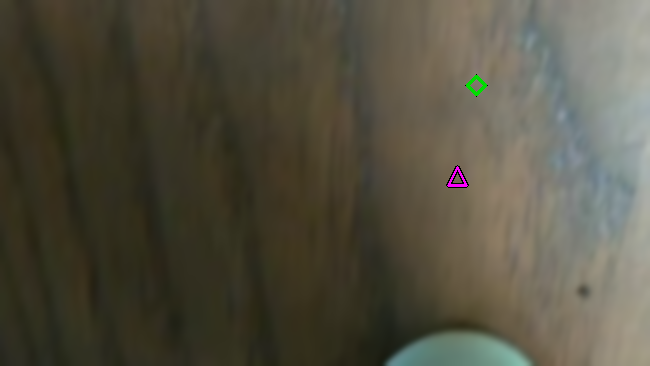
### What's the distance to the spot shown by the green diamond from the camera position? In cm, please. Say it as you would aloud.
seven centimetres

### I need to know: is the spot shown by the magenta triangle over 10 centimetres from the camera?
no

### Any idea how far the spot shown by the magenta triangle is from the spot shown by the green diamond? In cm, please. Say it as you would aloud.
one centimetre

